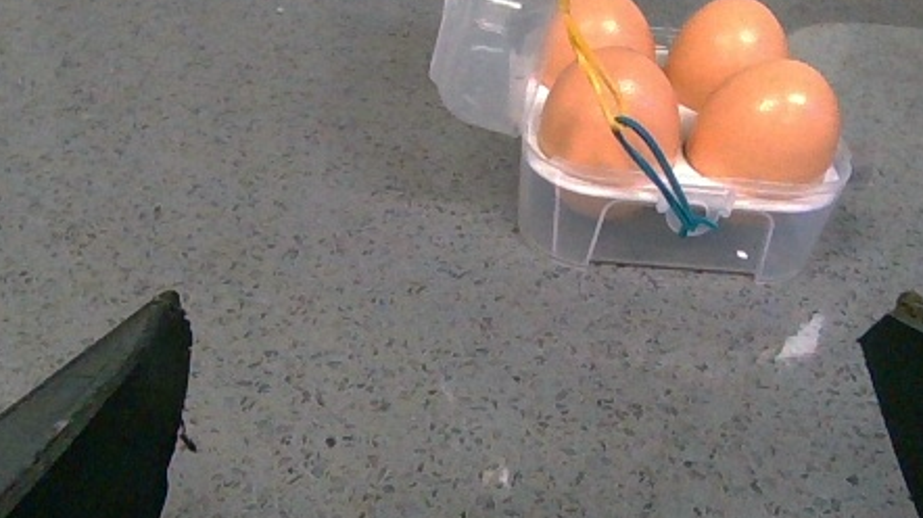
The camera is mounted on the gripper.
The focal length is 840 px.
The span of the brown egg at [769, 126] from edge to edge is 3.9 centimeters.
